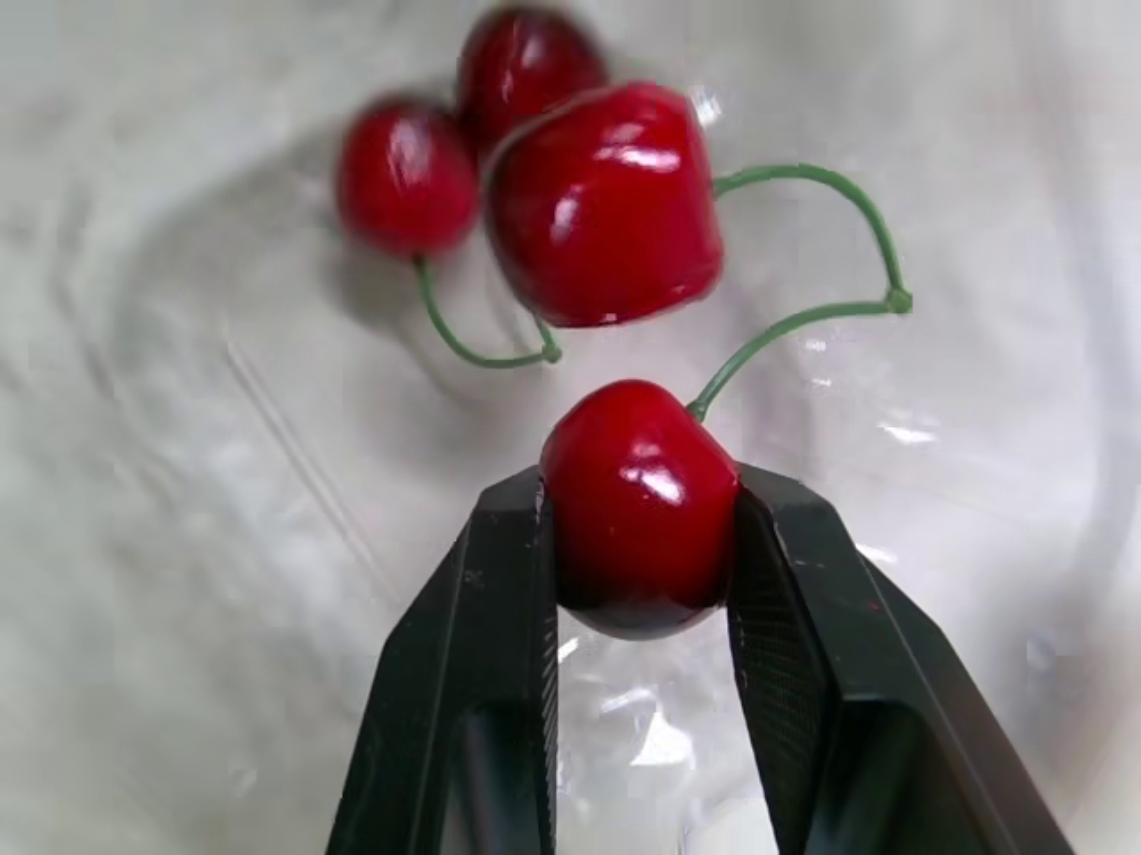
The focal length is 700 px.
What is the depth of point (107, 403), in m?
0.134
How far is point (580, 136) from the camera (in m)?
0.080
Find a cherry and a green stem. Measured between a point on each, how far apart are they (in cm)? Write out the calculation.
Cherry: at (639, 481), depth: about 8.2 cm
Green stem: at (553, 351), depth: about 15.5 cm
Gap across the image: about 2.6 cm
Depth gap = 15.5 - 8.2 = 7.3 cm
Distance = sqrt(gap across the image^2 + depth gap^2) = sqrt(2.6^2 + 7.3^2) = 7.7 cm
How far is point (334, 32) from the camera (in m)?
0.134
